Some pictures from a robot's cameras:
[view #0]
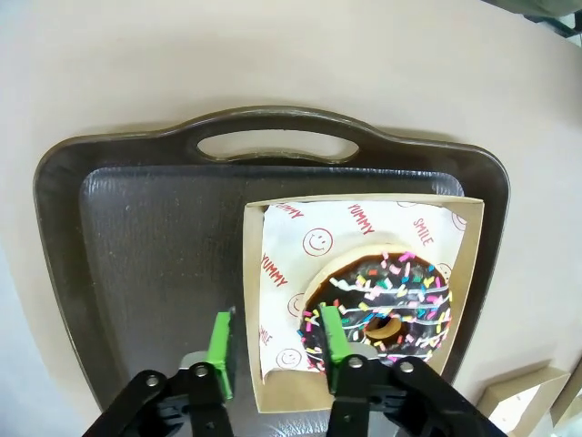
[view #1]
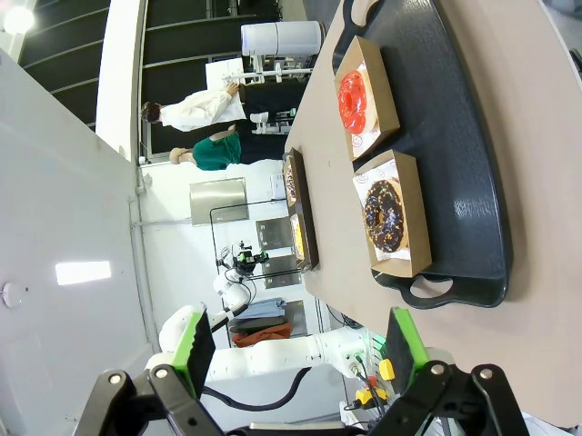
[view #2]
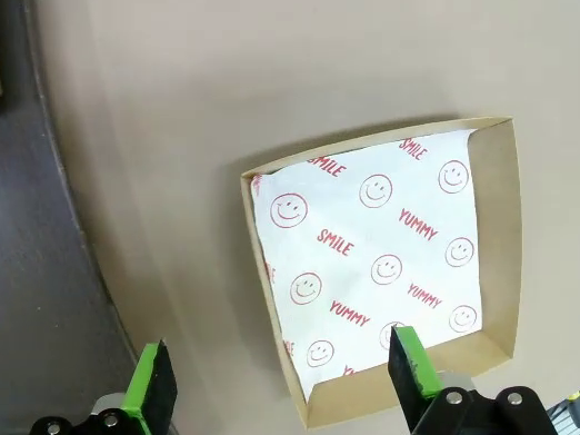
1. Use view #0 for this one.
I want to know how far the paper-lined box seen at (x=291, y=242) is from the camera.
18.8 cm or so.
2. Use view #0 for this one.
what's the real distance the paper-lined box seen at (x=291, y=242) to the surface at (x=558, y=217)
Best guess: 24.1 cm.
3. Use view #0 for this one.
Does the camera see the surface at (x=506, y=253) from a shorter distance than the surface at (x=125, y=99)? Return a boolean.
false
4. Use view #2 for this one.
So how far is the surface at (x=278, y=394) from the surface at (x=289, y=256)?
They're about 9.2 cm apart.
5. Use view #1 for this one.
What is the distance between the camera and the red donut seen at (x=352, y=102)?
Looks like 42.8 cm.
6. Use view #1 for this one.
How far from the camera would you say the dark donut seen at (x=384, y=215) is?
That's 39.1 cm.
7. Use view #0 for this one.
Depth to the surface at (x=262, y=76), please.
17.3 cm.
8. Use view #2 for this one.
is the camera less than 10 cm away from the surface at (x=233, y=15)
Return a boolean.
false
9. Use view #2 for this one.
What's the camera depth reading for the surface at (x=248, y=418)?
It's about 23.1 cm away.
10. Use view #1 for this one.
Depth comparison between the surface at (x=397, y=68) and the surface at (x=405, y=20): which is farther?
Looks like the surface at (x=397, y=68).
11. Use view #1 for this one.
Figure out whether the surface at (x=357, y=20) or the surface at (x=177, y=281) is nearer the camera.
That's the surface at (x=357, y=20).
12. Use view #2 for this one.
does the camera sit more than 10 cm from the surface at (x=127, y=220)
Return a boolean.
true
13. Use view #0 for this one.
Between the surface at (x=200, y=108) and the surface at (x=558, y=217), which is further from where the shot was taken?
The surface at (x=558, y=217) is farther.
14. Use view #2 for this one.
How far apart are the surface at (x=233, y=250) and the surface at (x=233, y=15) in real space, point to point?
My estimate is 11.6 cm.
